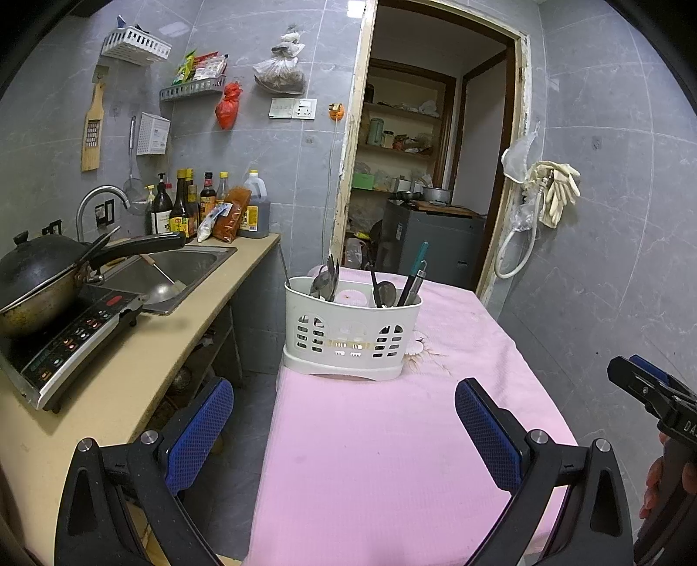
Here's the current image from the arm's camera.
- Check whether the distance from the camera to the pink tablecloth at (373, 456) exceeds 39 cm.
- No
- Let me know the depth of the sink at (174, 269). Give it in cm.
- 76.0 cm
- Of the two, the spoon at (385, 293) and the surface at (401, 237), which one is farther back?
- The surface at (401, 237)
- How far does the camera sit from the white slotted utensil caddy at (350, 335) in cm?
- 34.8 cm
